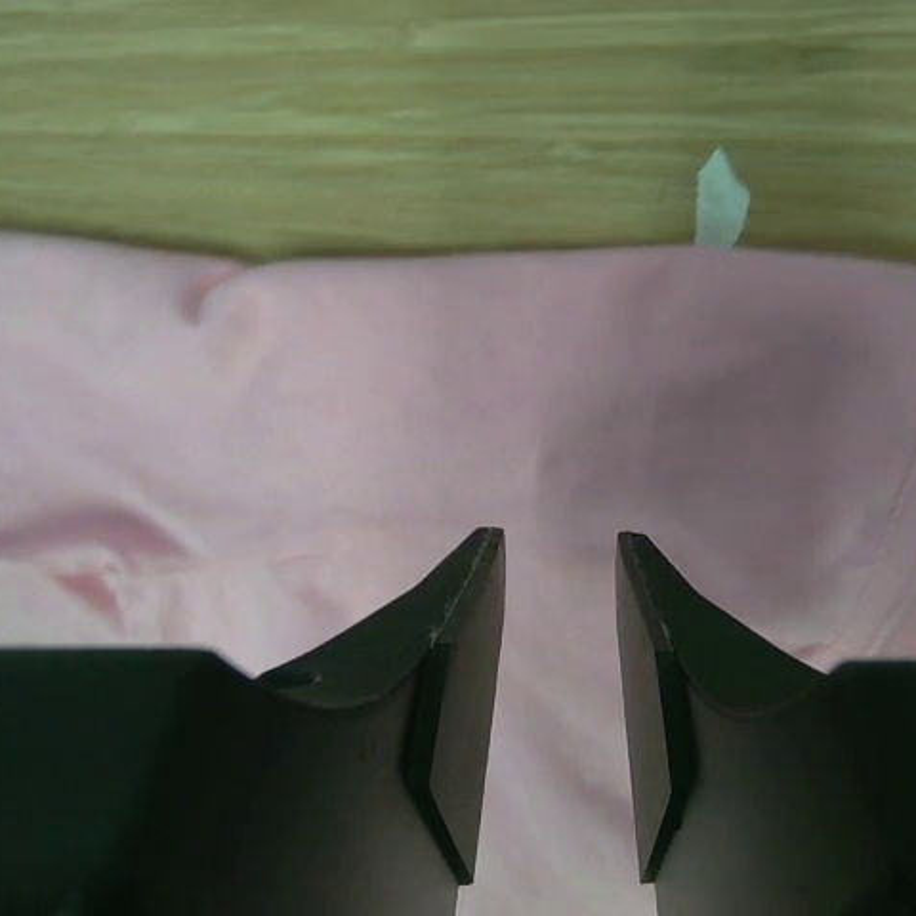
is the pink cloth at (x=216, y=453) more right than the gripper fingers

No

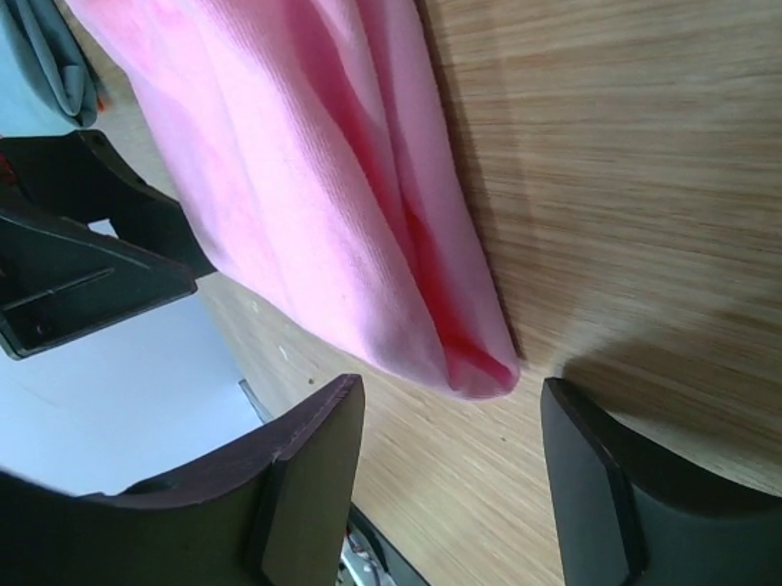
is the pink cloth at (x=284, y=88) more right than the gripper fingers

No

